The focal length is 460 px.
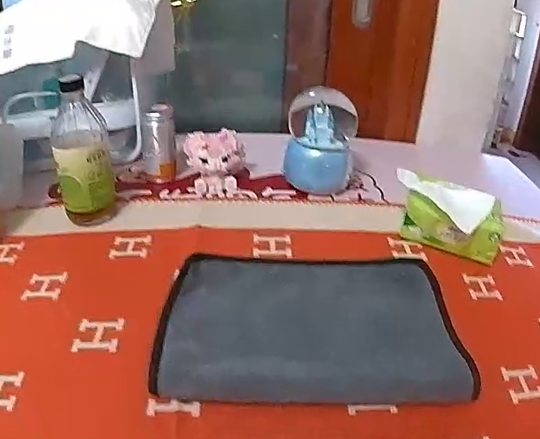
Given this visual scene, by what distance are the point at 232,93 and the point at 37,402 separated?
2.326 feet

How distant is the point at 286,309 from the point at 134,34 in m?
0.450

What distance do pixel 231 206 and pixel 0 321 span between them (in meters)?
0.338

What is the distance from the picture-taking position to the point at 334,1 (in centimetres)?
78.6

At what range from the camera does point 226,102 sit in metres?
0.926

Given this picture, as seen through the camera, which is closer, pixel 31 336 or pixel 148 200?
pixel 31 336

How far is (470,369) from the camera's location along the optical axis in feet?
1.262

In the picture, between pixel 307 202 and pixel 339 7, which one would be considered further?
pixel 339 7

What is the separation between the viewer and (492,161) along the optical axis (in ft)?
2.935

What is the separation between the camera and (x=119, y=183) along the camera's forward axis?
696 mm

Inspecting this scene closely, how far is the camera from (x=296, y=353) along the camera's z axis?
0.406 meters

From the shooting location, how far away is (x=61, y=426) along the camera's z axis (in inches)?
13.22

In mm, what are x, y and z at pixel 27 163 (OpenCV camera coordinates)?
(-411, -118, 727)

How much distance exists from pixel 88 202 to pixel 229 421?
352 millimetres

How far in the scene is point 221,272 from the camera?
1.642ft

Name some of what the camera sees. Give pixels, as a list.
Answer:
- glass bottle (83, 167)

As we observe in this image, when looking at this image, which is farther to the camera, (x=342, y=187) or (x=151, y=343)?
(x=342, y=187)

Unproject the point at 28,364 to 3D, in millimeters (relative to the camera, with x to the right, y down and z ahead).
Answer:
(-235, 130, 389)
